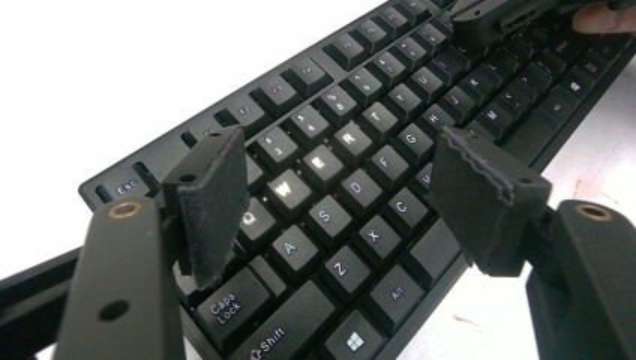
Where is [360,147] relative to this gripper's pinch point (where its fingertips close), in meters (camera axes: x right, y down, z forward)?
(0.014, -0.010, 0.037)

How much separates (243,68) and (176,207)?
0.410 ft

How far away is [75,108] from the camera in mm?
154

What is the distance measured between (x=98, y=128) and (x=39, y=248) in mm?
57

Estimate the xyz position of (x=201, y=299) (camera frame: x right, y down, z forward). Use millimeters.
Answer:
(-41, 42, 114)

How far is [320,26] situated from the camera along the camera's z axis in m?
0.20

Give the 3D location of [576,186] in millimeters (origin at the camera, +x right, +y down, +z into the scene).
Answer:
(144, 4, 179)

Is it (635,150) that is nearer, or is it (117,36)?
(117,36)

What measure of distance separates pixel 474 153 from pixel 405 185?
0.182ft

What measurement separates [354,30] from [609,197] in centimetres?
16.8

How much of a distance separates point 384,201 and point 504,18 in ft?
0.38

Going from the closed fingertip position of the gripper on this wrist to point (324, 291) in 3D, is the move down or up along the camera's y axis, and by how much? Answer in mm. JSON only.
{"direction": "down", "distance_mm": 46}

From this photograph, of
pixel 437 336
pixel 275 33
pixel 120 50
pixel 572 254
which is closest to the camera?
pixel 572 254

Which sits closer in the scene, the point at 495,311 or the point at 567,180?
the point at 495,311

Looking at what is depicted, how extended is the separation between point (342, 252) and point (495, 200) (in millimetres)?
62

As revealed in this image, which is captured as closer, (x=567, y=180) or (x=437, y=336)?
(x=437, y=336)

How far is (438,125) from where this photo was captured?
0.515 feet

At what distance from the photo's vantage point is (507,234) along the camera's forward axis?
0.08 meters

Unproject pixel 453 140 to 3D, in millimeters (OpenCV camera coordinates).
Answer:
(41, -12, 99)

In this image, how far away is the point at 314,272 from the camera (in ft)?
0.41

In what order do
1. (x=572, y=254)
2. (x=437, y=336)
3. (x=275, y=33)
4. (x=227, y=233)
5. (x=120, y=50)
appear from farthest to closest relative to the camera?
(x=275, y=33) > (x=120, y=50) > (x=437, y=336) > (x=227, y=233) > (x=572, y=254)

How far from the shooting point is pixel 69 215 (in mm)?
134

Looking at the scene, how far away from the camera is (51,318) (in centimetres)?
6.1

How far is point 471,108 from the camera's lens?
0.545 ft

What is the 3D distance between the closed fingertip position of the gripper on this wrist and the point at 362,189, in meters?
0.03

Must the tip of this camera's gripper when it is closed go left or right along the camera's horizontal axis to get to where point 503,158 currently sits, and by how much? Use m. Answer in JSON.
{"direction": "right", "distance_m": 0.045}

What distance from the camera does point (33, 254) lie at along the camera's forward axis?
0.414 feet
